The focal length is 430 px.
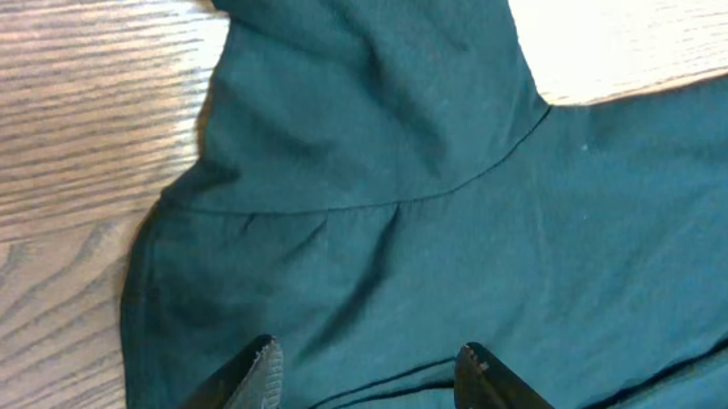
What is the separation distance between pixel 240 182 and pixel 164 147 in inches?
1.33

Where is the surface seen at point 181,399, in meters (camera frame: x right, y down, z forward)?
(-0.088, 0.095, 0.206)

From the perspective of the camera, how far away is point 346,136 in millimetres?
198

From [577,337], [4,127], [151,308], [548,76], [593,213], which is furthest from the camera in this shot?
[577,337]

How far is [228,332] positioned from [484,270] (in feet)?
0.472

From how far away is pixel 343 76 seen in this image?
0.615 feet

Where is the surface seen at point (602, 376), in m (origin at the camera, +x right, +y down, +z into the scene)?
(0.174, 0.126, 0.305)

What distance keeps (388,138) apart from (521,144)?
8.0 cm

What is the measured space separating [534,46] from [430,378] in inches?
7.74

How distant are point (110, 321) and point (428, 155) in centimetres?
16.6

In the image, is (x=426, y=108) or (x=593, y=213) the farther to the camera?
(x=593, y=213)

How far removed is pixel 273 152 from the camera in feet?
0.621

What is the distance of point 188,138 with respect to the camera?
181 millimetres

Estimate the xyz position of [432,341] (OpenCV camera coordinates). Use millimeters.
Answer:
(40, 80, 248)

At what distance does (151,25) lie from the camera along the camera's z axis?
166mm

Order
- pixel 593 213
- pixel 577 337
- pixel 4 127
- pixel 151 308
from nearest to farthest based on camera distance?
pixel 4 127, pixel 151 308, pixel 593 213, pixel 577 337

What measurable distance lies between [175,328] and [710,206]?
1.157 feet

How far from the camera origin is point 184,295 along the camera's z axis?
19.4cm

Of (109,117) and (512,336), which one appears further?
(512,336)

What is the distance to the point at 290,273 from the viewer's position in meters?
0.208

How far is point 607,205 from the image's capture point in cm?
26.4

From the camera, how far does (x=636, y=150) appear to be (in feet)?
0.852

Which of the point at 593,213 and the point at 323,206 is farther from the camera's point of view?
the point at 593,213
